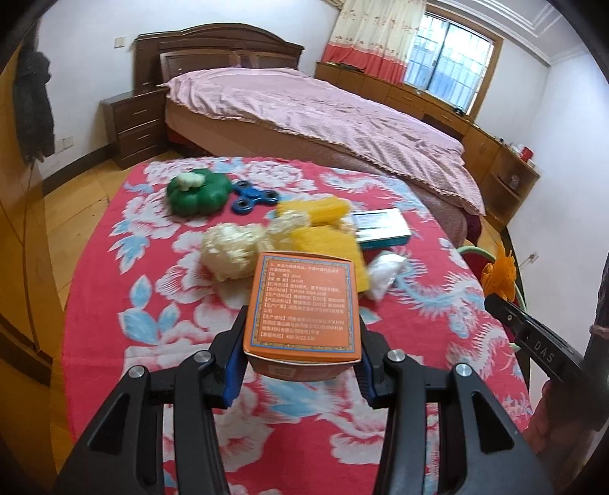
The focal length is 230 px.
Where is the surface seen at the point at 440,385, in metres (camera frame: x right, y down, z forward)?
(0.047, 0.045, 0.060)

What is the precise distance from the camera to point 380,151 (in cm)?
79.5

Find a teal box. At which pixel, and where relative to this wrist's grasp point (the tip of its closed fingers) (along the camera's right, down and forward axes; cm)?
(380,226), offset (9.8, -6.7, 14.8)

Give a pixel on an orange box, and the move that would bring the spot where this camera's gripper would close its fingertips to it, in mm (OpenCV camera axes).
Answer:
[304, 304], offset (1, -15, -42)

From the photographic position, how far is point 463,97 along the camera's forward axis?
2.170 metres

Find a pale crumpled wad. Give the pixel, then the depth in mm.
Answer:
(228, 248), 191 mm

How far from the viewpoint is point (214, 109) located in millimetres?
1014

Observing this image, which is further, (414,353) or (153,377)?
(414,353)

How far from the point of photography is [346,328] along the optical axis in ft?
0.275

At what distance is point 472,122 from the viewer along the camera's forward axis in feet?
7.022

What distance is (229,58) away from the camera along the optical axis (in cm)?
150.5

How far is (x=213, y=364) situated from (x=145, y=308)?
6.25 inches

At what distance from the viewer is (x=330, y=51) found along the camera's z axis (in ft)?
7.986

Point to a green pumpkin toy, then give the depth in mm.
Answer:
(198, 190), 267 mm

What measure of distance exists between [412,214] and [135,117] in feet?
5.413

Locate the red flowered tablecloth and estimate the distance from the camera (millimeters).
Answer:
[113, 304], 170 millimeters

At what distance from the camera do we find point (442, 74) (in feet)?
7.054

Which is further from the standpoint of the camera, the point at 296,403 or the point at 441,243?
the point at 441,243

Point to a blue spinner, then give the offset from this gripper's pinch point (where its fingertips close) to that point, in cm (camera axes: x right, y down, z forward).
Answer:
(252, 196), offset (-6.6, -11.1, 17.8)

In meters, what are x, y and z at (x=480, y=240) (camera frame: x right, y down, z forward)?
(1.513, -0.103, 1.563)

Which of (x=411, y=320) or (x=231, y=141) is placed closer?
(x=411, y=320)

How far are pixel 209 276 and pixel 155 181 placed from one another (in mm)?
218

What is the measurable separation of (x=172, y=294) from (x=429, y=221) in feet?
1.390
